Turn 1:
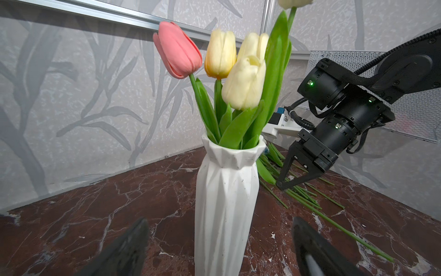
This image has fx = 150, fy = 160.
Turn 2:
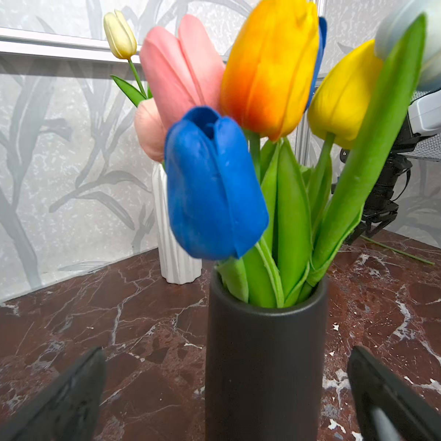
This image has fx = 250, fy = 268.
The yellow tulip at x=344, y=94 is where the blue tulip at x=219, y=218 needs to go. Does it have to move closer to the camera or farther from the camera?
farther

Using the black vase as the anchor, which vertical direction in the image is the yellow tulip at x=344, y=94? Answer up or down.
up

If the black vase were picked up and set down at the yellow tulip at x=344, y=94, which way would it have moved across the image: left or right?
right

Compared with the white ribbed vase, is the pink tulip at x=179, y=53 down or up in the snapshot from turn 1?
up

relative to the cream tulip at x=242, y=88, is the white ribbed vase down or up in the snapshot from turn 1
down

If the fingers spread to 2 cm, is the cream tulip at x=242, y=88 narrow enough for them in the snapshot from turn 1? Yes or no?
no

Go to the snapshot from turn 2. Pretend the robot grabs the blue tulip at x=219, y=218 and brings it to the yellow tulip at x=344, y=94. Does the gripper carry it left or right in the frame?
right

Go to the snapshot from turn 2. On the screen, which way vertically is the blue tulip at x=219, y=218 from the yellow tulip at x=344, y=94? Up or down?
down

